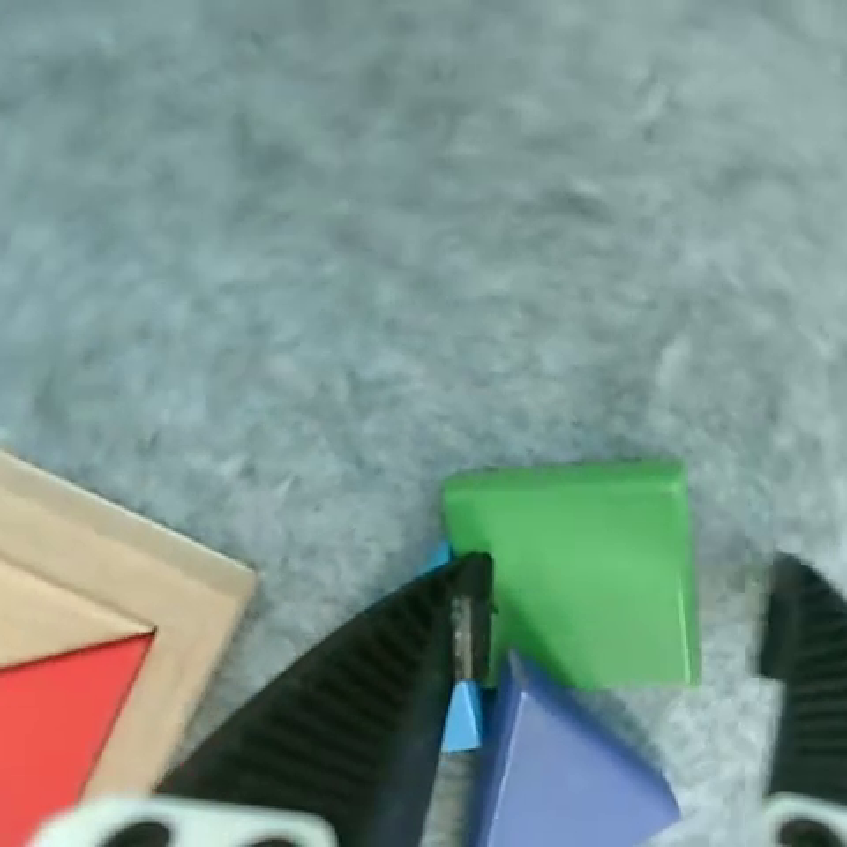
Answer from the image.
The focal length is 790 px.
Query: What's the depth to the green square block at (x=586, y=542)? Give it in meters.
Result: 0.112 meters
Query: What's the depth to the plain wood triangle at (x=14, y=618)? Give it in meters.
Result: 0.115 meters
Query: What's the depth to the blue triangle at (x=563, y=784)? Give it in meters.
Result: 0.122 meters
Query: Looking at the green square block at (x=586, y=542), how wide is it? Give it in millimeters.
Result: 28 millimeters
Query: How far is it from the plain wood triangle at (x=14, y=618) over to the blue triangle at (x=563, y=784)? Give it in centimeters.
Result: 8.4 centimeters
